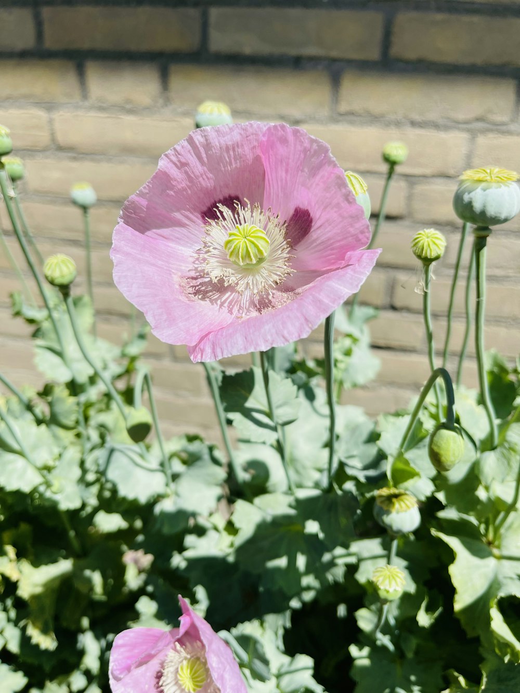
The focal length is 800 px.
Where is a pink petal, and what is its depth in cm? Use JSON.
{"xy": [288, 314], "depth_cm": 31.8}
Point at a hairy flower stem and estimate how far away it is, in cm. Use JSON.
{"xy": [479, 326], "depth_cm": 35.9}
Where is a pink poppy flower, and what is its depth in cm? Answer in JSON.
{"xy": [242, 241], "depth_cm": 38.0}
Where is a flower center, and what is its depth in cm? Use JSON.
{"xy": [247, 245], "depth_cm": 38.1}
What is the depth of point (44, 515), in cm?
50.1
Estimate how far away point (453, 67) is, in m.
0.570
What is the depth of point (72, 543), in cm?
50.8
